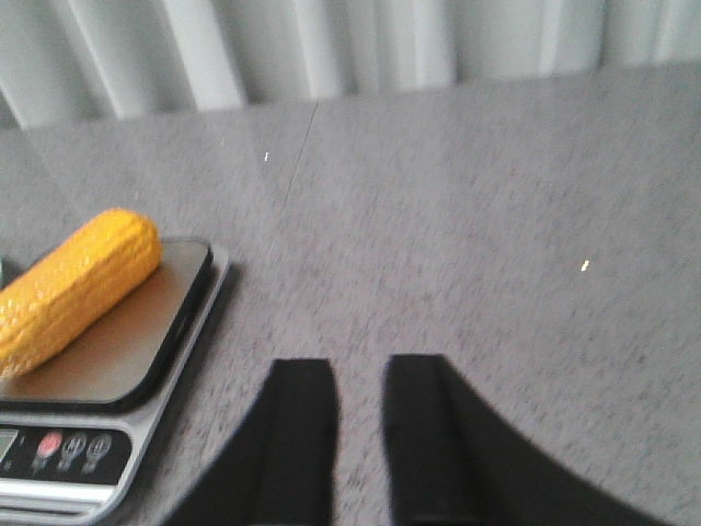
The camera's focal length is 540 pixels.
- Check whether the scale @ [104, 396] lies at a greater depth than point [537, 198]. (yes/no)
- No
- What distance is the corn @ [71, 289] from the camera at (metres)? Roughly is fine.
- 0.31 m
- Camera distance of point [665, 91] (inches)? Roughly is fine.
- 22 in
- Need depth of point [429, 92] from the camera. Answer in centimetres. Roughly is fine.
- 62 cm
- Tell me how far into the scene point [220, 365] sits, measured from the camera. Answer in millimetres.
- 344 mm
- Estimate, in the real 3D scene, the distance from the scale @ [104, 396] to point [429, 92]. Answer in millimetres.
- 477 mm
